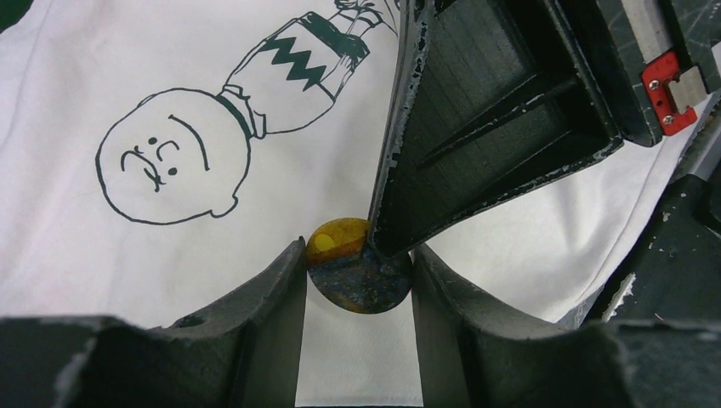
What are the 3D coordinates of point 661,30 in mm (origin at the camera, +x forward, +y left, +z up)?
(80, -65, 39)

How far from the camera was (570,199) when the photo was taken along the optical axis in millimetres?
208

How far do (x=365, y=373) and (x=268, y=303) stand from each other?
102 millimetres

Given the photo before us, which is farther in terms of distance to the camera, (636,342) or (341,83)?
(341,83)

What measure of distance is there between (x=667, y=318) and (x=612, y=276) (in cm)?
3.2

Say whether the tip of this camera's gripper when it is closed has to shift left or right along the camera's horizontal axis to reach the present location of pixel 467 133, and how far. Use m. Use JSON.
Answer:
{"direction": "right", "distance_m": 0.032}

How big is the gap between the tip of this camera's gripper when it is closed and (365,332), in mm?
50

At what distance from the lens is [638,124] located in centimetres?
9.0

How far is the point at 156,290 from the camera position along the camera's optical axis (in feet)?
0.622

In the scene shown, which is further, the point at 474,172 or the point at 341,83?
the point at 341,83

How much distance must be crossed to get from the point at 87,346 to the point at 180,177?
204 millimetres

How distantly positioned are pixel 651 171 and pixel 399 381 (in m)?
0.190

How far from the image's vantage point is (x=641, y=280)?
0.199 metres

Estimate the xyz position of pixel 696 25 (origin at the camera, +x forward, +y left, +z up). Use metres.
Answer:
(0.078, -0.070, 0.038)

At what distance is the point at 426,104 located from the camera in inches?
4.23

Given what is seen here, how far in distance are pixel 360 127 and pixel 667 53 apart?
14.7 cm

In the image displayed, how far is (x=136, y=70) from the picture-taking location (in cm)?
24.2

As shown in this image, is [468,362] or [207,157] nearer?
[468,362]

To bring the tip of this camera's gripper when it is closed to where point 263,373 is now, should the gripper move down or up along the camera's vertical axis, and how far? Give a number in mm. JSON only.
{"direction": "down", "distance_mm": 17}

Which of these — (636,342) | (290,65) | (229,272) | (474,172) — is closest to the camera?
(636,342)

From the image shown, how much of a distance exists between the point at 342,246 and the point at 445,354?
0.198ft

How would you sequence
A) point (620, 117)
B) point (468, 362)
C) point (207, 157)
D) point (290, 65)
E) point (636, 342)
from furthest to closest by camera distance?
point (290, 65) > point (207, 157) > point (620, 117) > point (468, 362) > point (636, 342)

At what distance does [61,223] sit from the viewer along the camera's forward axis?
8.09 inches

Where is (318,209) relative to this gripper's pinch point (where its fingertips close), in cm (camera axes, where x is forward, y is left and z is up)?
(5.0, 2.4, 1.6)

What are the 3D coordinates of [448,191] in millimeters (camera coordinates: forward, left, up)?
(119, -27, 4)

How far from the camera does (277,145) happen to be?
0.223m

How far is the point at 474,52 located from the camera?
0.101 m
